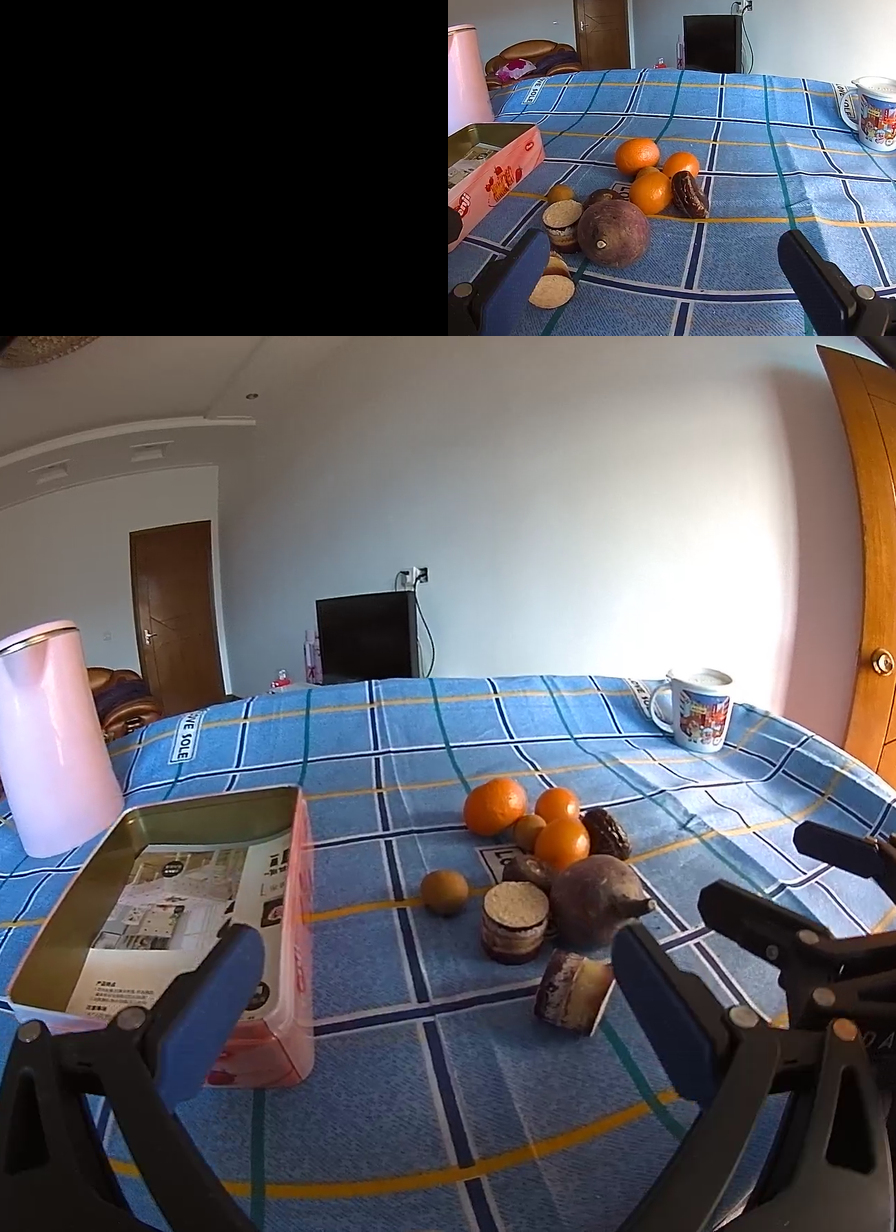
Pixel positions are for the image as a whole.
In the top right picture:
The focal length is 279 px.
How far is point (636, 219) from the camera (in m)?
0.176
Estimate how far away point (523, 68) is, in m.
3.174
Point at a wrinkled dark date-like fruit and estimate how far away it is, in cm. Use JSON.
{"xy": [689, 195], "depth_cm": 22.1}
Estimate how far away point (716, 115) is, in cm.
44.0
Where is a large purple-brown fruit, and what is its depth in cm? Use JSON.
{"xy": [613, 233], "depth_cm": 16.6}
